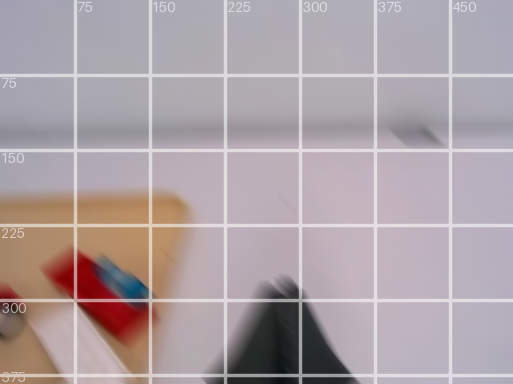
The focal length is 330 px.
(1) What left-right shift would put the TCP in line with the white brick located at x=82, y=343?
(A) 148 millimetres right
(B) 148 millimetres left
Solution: (B) 148 millimetres left
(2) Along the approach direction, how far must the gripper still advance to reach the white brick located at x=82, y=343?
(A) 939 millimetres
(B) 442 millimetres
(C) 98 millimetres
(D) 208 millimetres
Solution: (C) 98 millimetres
